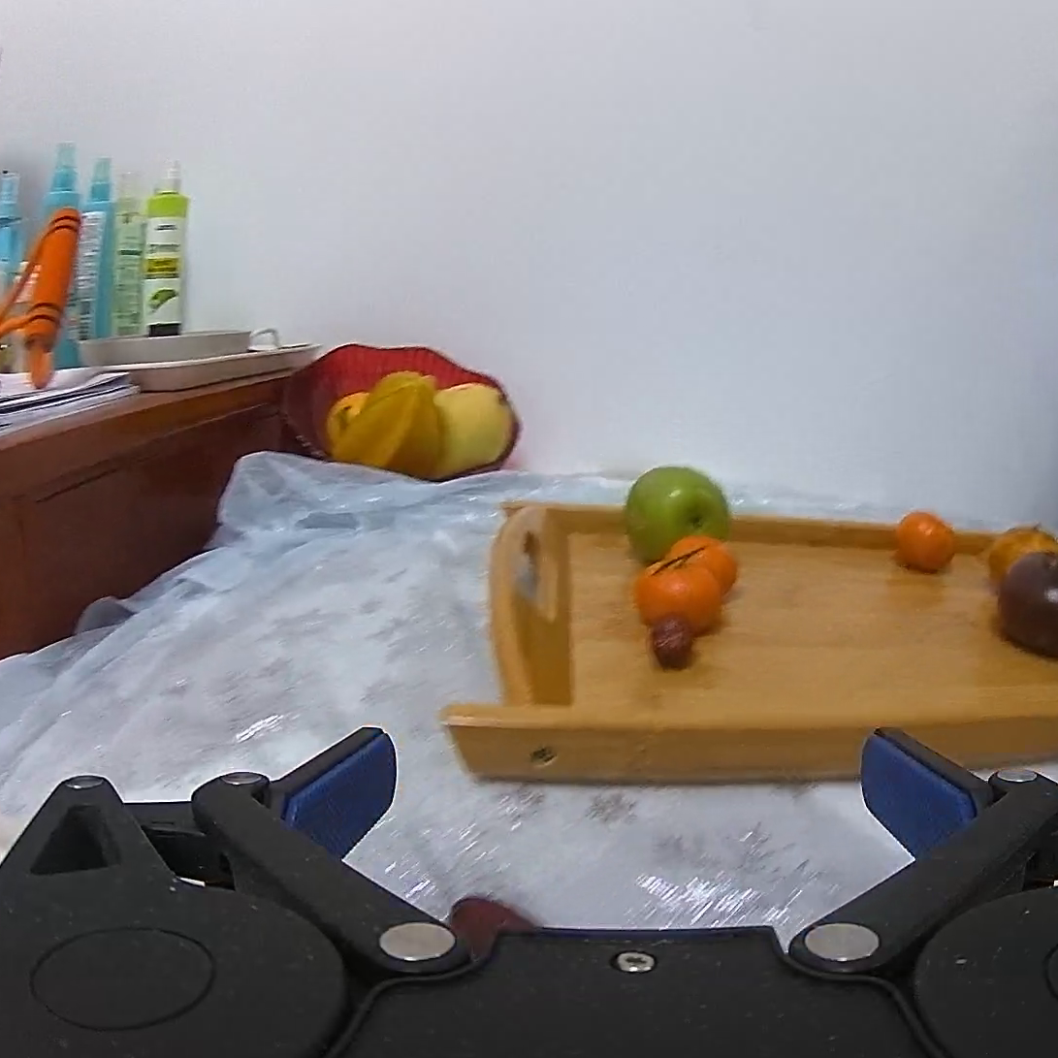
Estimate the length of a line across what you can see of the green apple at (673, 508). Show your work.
True span ≈ 5.6 cm
Endpoints: (625, 524), (722, 493)
Span in the image = √((722 - 625)² + (524 - 493)²) = 102 px
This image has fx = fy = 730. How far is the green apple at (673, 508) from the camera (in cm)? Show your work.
Distance = focal length · true span / span in the image = 730 · 5.6 / 102 = 40.1 cm
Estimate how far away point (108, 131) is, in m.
0.62
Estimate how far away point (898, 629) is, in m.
0.36
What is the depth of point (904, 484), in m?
0.82
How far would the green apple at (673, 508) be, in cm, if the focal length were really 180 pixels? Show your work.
Distance = focal length · true span / span in the image = 180 · 5.6 / 102 = 9.9 cm
